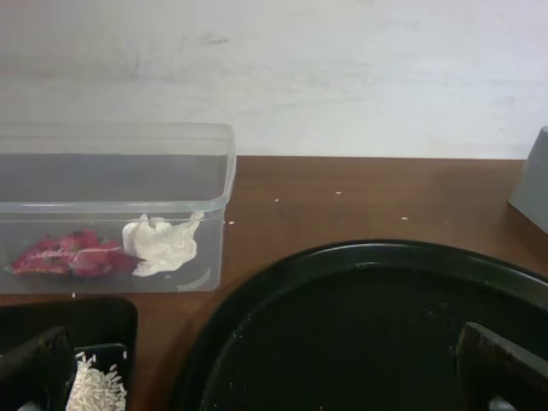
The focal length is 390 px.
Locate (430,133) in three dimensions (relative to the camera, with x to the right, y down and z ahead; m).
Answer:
(0.248, -0.114, 0.628)

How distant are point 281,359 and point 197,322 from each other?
0.253 feet

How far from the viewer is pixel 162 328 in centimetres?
31.4

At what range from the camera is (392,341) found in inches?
12.20

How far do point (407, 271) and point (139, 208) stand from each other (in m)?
0.256

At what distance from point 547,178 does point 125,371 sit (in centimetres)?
48.9

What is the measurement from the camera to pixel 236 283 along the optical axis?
36.5cm

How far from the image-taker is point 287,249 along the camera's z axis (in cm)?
41.6

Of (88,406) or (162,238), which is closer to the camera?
(88,406)

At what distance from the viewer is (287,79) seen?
572mm

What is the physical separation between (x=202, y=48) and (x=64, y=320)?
40.2 cm

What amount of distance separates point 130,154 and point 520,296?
1.424 ft

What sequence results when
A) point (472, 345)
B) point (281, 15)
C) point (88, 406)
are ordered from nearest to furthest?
point (472, 345), point (88, 406), point (281, 15)

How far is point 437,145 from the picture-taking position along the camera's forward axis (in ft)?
2.093

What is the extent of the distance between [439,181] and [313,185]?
0.188 metres

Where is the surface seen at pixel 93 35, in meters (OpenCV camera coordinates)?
(-0.243, -0.229, 0.523)

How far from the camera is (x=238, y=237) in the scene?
0.430 metres

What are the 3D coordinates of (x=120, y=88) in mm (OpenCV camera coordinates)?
(-221, -168, 561)

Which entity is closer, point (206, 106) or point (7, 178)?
point (7, 178)

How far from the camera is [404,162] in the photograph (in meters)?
0.629

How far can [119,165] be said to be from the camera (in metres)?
0.468

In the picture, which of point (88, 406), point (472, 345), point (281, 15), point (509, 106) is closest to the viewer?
point (472, 345)

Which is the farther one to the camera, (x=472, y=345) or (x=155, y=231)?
(x=155, y=231)
